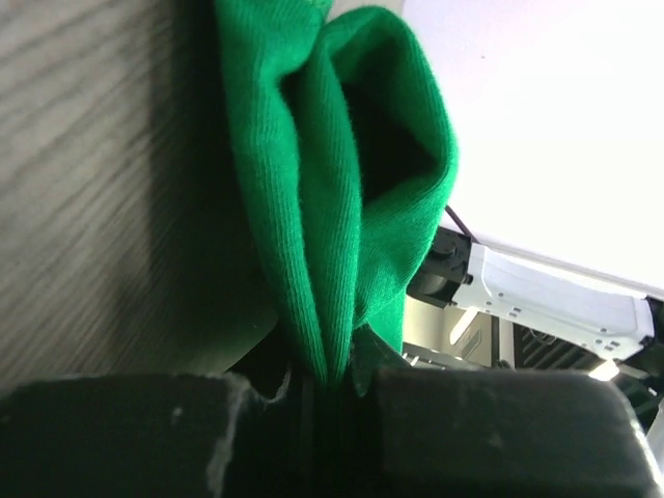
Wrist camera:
Hey, which is nearer the camera, pixel (15, 196) or pixel (339, 49)? pixel (15, 196)
Give me the depth of pixel (634, 94). 564 millimetres
Work out how far pixel (409, 53) is from the camera's viewpoint. 93 millimetres
Hey, which is nearer the camera, pixel (342, 252) or pixel (123, 415)? pixel (123, 415)
I want to know how far pixel (422, 200) is from the camera. 98 millimetres
What's the 3D distance pixel (342, 252) to pixel (422, 200)? 27 millimetres
